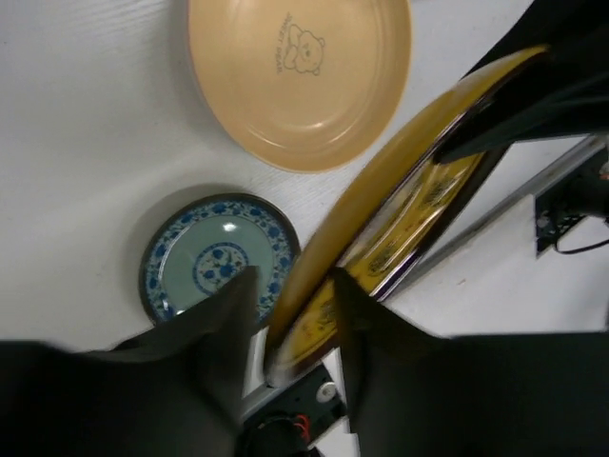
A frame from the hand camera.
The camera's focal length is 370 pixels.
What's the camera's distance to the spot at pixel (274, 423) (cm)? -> 42.2 cm
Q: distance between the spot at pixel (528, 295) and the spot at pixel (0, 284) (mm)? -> 733 mm
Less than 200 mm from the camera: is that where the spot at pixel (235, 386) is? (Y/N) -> Y
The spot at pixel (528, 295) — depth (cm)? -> 65.6 cm
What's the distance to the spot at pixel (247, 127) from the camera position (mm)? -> 290 mm
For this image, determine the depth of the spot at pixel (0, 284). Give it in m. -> 0.268 m
